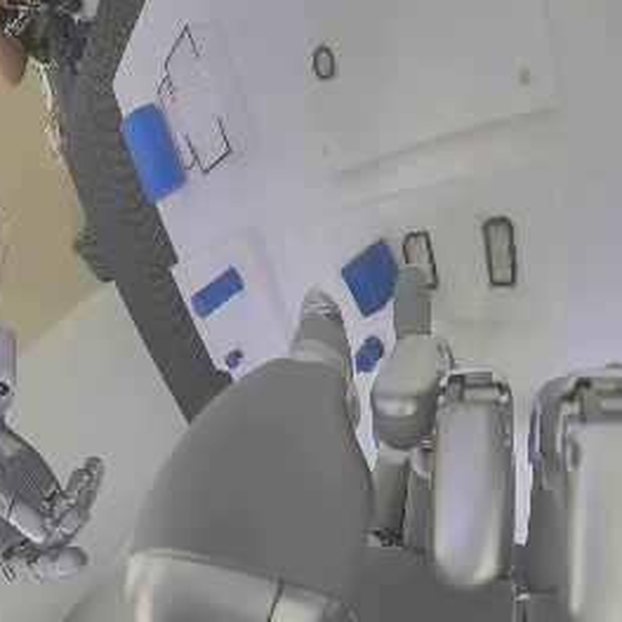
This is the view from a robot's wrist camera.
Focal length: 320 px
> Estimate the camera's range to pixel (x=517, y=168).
9.8 cm
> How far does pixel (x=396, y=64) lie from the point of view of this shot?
10.8 cm
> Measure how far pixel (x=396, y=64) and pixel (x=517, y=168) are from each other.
5.5 cm
